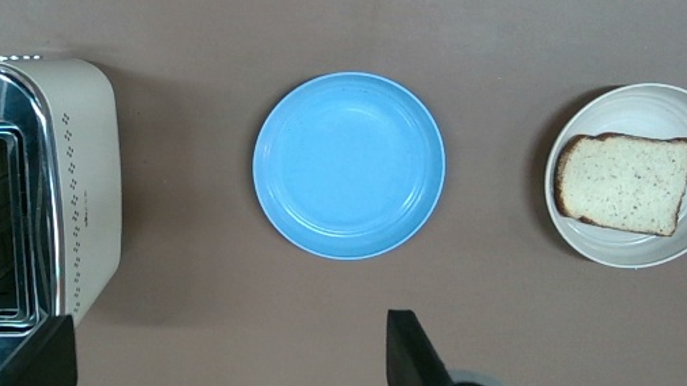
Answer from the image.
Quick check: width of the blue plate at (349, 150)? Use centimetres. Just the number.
19.8
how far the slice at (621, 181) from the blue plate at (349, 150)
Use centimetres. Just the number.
28.7
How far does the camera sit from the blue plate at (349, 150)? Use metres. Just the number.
0.555
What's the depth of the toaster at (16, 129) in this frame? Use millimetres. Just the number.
378
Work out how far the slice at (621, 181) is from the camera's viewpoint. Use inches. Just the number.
21.6
